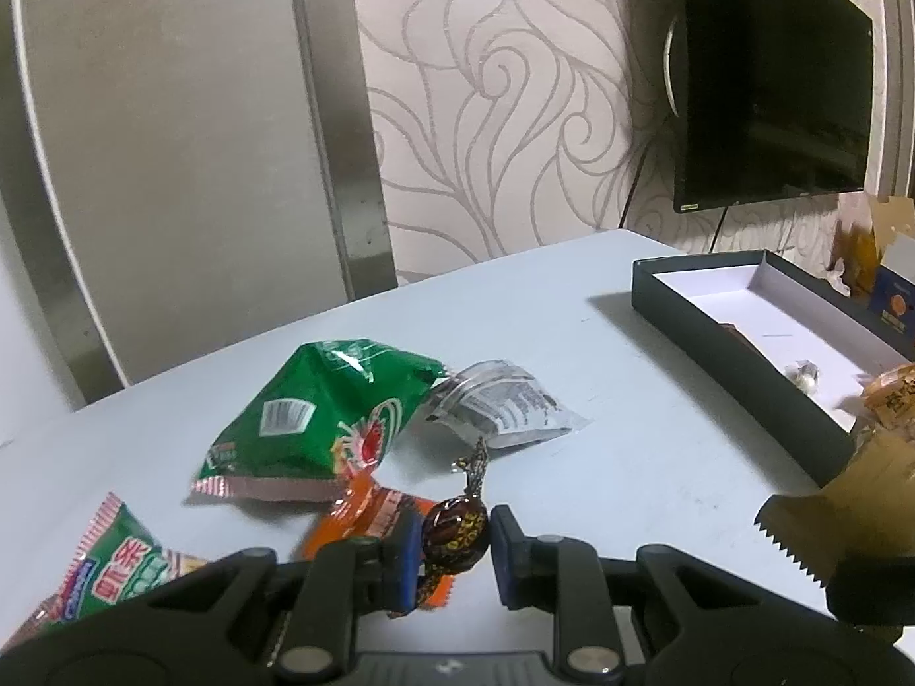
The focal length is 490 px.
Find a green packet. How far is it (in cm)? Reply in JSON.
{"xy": [324, 420], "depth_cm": 21.9}
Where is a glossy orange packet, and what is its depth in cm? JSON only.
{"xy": [368, 510], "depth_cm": 22.1}
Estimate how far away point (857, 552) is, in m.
0.088
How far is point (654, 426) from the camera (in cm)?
27.6
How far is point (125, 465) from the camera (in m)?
0.292
